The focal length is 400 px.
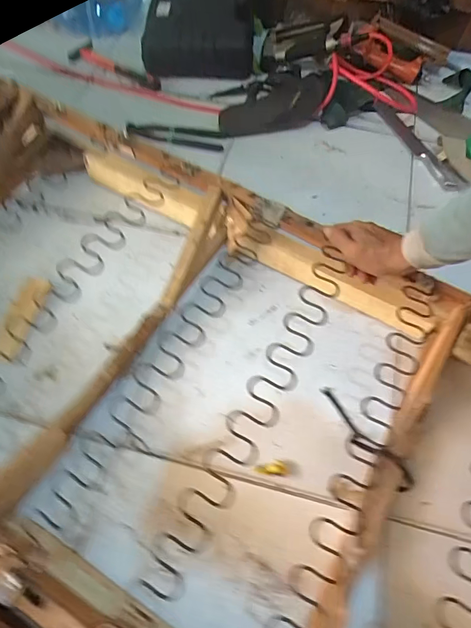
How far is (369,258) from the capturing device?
561mm

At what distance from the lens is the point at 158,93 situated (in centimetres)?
96.3

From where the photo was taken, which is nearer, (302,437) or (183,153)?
(302,437)

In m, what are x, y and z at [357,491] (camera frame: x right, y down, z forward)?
(0.172, 0.249, 0.562)

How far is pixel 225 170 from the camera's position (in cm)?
85.8

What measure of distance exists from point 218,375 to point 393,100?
76.4 centimetres

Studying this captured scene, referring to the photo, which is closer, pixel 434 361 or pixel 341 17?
pixel 434 361

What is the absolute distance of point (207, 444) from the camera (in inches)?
23.67

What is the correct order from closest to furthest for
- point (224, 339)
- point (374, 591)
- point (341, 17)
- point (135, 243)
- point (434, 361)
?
point (374, 591) < point (434, 361) < point (224, 339) < point (135, 243) < point (341, 17)

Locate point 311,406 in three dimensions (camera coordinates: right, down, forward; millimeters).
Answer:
(119, 144, 626)

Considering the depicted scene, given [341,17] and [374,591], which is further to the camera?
[341,17]

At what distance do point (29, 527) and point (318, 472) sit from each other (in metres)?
0.399

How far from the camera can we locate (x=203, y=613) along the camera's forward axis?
503 millimetres

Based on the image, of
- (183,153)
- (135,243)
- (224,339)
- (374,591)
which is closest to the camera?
(374,591)

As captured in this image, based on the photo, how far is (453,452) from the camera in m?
0.599

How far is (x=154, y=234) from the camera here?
0.774 m

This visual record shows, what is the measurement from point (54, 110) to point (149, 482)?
66.8cm

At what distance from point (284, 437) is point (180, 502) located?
6.92 inches

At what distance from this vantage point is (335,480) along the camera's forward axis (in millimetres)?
570

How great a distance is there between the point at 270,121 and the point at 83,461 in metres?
0.802

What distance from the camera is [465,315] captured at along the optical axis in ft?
1.883

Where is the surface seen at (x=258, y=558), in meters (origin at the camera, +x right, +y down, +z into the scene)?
(0.031, 0.328, 0.536)

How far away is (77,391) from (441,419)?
0.577 meters
